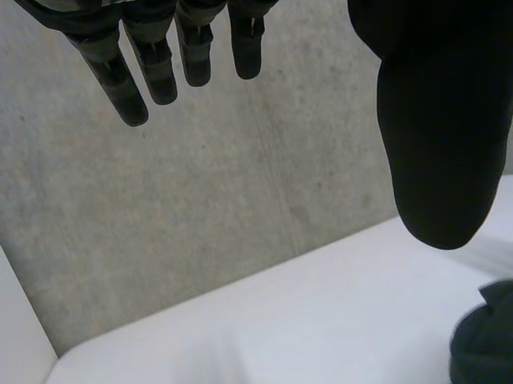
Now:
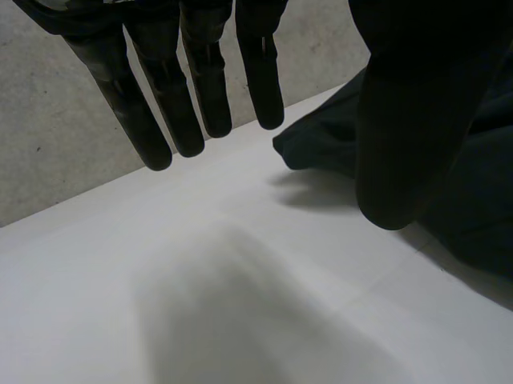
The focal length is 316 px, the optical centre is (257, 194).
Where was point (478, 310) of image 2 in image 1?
out of view
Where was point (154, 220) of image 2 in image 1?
[309, 343]
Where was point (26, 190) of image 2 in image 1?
[190, 279]
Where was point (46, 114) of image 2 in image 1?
[213, 224]
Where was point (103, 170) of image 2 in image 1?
[244, 266]
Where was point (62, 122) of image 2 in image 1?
[222, 229]
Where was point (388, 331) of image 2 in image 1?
out of view
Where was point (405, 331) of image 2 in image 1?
out of view
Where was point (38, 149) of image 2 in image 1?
[203, 249]
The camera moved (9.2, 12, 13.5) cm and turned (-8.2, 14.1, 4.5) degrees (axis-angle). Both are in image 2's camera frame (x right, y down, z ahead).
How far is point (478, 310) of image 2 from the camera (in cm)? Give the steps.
Match in image 1: out of view, so can't triangulate
Depth by eye ~ 15.0 cm
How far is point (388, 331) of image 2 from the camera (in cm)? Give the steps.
Match in image 1: out of view, so can't triangulate
Depth by eye ~ 15.3 cm
